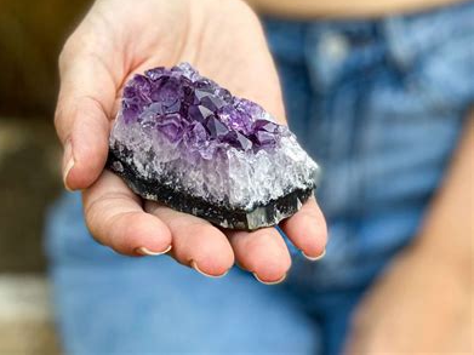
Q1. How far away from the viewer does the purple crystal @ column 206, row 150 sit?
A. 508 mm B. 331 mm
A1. A.

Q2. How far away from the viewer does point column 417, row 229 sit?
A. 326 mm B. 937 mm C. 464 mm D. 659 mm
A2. D.

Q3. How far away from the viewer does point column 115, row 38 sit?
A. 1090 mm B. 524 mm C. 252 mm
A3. B.

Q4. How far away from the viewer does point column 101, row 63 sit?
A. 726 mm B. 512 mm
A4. B.

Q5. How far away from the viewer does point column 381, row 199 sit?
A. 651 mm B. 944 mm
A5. A.

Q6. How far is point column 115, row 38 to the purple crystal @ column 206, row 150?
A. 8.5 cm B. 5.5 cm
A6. B.

